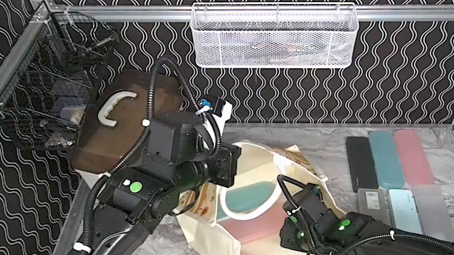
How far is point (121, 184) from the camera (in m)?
0.48
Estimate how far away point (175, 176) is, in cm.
52.4
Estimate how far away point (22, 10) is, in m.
0.88
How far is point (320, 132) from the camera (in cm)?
121.5
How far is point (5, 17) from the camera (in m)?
0.82
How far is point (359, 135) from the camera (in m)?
1.21
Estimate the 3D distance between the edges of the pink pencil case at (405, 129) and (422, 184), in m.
0.20
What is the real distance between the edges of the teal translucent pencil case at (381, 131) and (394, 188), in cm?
20.4
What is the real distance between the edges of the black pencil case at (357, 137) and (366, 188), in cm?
20.0
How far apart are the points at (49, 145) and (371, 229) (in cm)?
67.4
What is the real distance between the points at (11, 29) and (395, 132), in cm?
106.5
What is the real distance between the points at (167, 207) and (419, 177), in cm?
83.4
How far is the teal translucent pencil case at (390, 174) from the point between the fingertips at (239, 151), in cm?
56.1
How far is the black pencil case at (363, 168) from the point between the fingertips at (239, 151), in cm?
53.0
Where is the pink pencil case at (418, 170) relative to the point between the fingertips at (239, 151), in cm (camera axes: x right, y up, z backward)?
50.8, -4.1, -40.2
